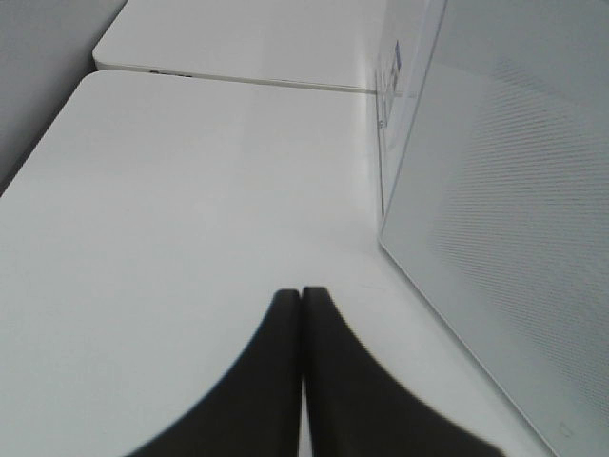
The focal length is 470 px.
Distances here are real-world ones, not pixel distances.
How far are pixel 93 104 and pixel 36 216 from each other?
6.51 inches

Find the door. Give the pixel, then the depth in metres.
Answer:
(513, 218), 0.253 metres

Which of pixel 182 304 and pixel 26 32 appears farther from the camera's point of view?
pixel 26 32

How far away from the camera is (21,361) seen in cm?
32.8

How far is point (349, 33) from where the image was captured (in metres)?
0.650

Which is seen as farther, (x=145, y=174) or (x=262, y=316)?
(x=145, y=174)

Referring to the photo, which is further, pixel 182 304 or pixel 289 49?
pixel 289 49

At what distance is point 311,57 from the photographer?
0.605m

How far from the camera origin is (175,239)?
1.321 ft

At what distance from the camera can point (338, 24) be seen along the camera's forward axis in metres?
0.666

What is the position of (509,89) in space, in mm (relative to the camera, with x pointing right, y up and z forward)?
(100, 57, 228)

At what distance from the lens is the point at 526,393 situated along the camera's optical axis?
29.6cm

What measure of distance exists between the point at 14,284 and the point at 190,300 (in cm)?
13.8

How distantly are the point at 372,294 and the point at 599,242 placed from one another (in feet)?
0.602

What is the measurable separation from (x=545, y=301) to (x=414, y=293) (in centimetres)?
12.7

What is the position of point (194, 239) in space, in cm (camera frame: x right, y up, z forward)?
(-9.3, -2.7, 40.3)

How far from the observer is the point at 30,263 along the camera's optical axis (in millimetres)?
383

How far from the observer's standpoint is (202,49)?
0.611 meters
